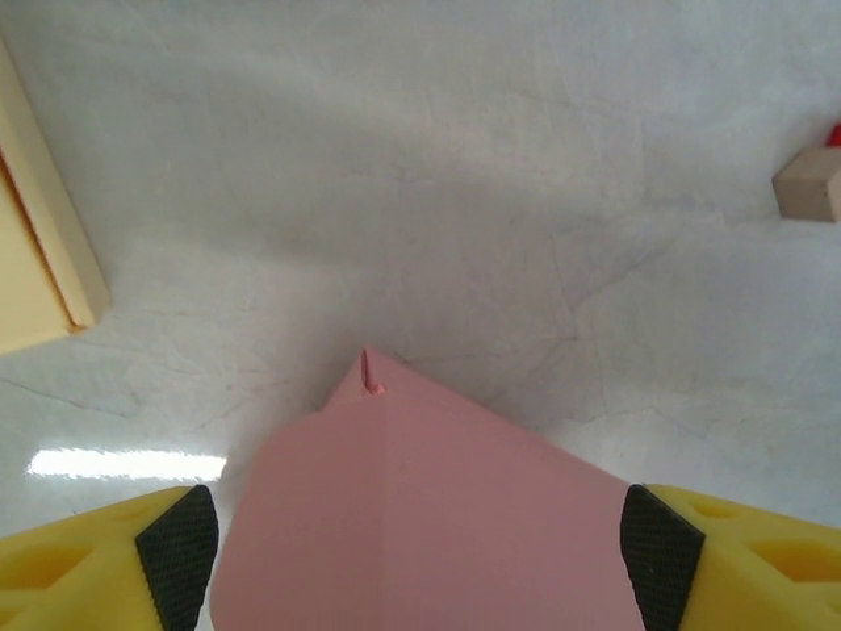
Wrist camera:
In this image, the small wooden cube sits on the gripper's right.
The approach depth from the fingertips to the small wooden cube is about 21.8cm.
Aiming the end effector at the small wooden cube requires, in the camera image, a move up.
